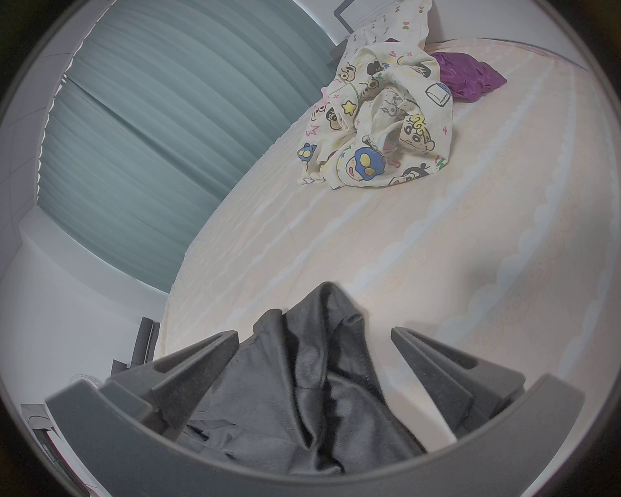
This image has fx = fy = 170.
1. Tell me which of the spot at pixel <270, 262> and the spot at pixel <206, 317> sits nearer to the lens.
the spot at pixel <270, 262>
2. Give me the depth of the spot at pixel <266, 231>.
31.0 centimeters
3. How far off is the spot at pixel <254, 146> from whoever took this picture?
119.1 centimeters
